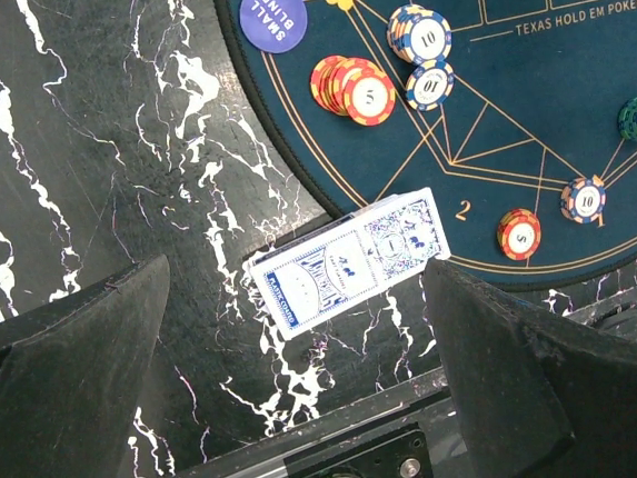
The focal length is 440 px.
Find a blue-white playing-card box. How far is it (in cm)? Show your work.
Location: (347, 261)
Edges: (266, 302), (439, 215)
Size in the image = √((439 − 266)² + (302 − 215)²) = 194 px
Actual size ≈ 14.9 cm
Distance = focal length × actual size ÷ size in the image = 440 × 14.9 ÷ 194 = 33.8 cm
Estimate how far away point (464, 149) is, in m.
0.36
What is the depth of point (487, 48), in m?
0.35
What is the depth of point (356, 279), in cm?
33.7
